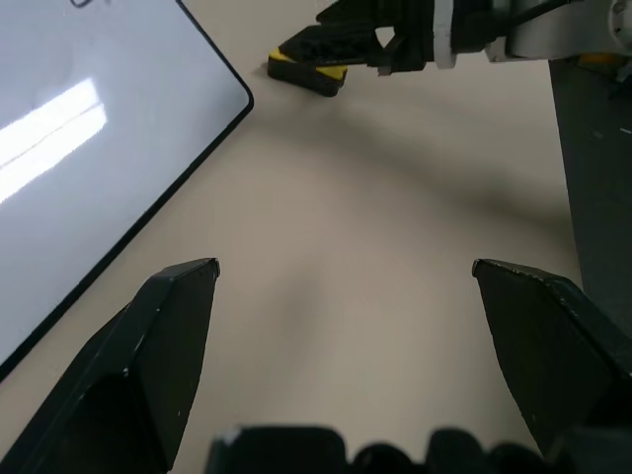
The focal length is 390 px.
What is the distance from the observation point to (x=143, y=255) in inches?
8.79

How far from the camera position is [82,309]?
197mm

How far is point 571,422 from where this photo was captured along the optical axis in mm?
65

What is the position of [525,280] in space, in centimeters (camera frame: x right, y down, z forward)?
(4.3, 0.8, 7.9)

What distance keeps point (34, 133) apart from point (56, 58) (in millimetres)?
47

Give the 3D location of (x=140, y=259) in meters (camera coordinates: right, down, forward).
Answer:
(-0.099, 0.010, 0.221)

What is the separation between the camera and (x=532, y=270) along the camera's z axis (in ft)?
0.28

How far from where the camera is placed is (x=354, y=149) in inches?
12.12

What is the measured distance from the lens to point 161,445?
6.6 centimetres

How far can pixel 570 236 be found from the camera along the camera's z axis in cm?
28.0

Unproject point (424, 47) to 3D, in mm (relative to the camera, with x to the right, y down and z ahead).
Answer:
(70, -123, 245)

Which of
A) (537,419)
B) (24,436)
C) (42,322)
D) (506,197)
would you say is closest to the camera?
(24,436)

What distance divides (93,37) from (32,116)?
0.06m

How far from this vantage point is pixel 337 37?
256 mm

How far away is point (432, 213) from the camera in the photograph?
0.908 ft

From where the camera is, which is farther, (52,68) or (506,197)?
(506,197)

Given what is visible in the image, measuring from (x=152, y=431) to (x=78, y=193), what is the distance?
181mm

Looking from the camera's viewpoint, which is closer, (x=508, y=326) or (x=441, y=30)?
(x=508, y=326)

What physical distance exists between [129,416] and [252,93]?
304 millimetres

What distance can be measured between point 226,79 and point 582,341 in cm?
28.7

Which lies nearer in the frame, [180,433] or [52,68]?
[180,433]

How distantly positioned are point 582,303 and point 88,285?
0.702 ft

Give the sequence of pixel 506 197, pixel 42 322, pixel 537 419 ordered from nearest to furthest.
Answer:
pixel 537 419, pixel 42 322, pixel 506 197
